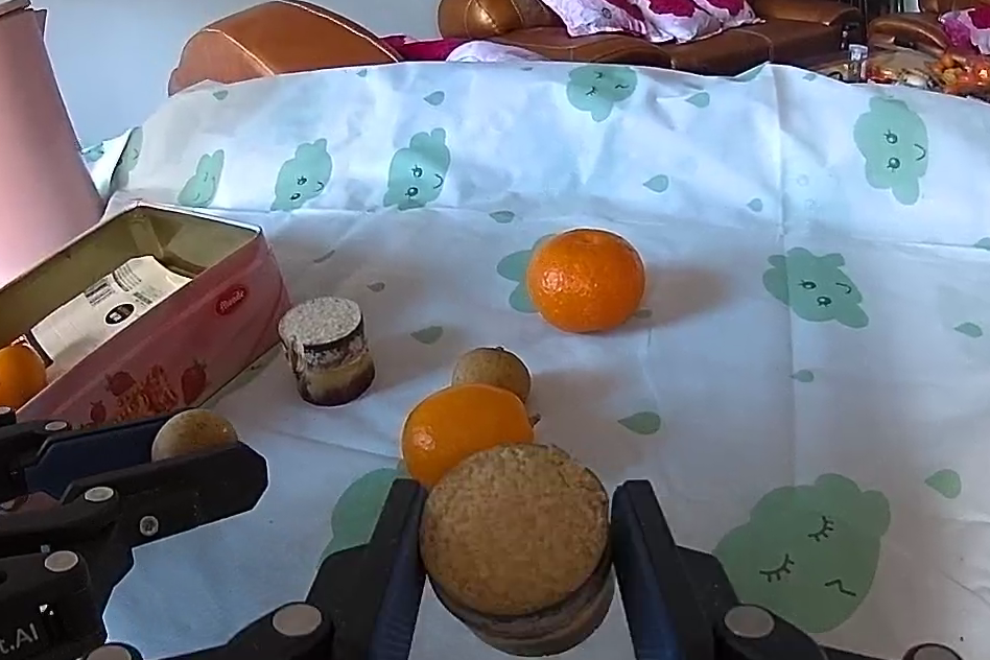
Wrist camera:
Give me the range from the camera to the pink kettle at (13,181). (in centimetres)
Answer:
36.6
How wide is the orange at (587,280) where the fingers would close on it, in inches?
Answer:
1.8
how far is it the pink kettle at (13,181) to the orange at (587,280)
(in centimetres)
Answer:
43.9
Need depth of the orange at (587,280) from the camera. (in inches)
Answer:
9.5
